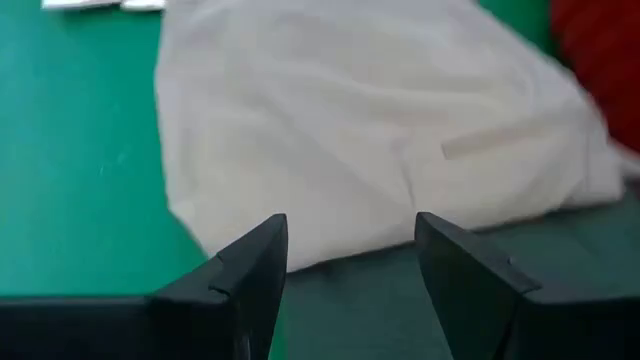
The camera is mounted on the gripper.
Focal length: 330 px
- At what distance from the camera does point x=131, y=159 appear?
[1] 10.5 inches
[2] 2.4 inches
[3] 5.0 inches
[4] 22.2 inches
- [1] 10.5 inches
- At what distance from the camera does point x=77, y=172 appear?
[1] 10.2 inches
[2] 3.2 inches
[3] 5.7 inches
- [1] 10.2 inches
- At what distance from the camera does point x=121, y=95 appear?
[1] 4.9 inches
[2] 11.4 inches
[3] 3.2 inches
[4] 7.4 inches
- [2] 11.4 inches
